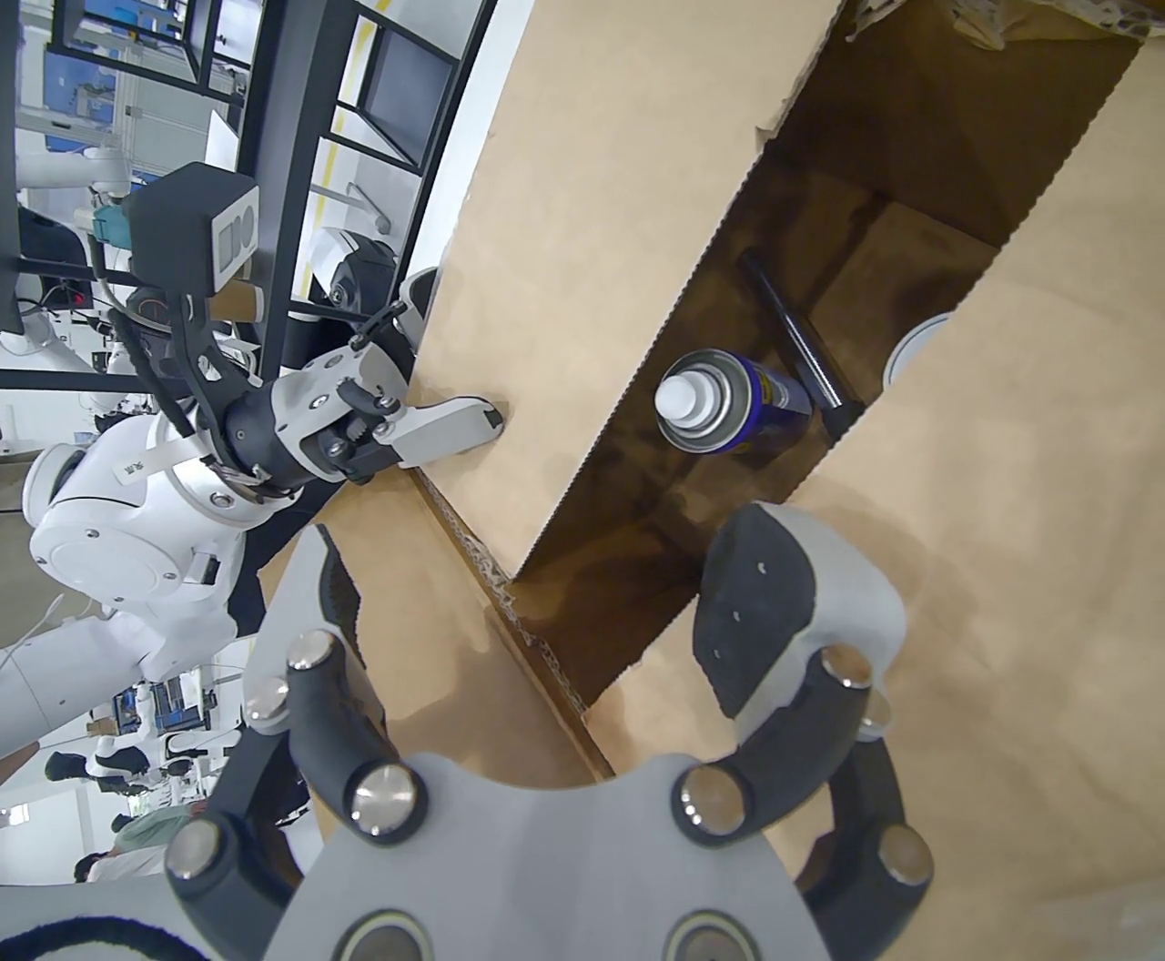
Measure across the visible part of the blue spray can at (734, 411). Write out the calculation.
Physical size: about 3.8 cm
Endpoints: (722, 351), (741, 445)
Apparent size = sqrt((741 - 722)^2 + (445 - 351)^2) = 96 px
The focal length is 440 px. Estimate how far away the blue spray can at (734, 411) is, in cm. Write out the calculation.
Distance = focal length * physical size / apparent size = 440 * 3.8 / 96 = 17.4 cm
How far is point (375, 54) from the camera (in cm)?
162.1
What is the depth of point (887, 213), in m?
0.204
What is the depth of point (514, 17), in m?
0.380
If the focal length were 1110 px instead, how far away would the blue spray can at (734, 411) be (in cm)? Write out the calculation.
Distance = focal length * physical size / apparent size = 1110 * 3.8 / 96 = 43.9 cm
